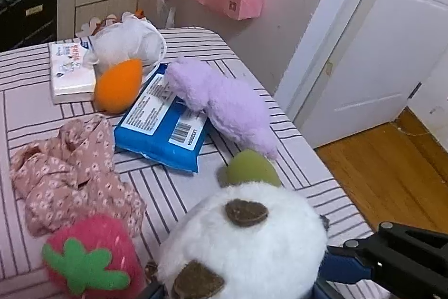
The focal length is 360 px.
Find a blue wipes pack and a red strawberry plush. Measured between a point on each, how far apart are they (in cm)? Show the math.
Blue wipes pack: at (163, 123), depth ~ 29.7 cm
Red strawberry plush: at (90, 261), depth ~ 19.3 cm
Offset in the image plane ~ 10.5 cm
Depth offset = 29.7 - 19.3 = 10.4 cm
Straight-line distance = sqrt(offset in the image plane**2 + depth offset**2) = sqrt(10.5**2 + 10.4**2) = 14.8 cm
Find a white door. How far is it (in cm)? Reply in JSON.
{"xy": [390, 19], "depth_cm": 86.7}
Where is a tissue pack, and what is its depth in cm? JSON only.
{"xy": [70, 70], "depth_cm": 29.6}
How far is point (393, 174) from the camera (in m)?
1.441
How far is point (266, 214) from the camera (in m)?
0.137
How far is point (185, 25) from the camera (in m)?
1.129
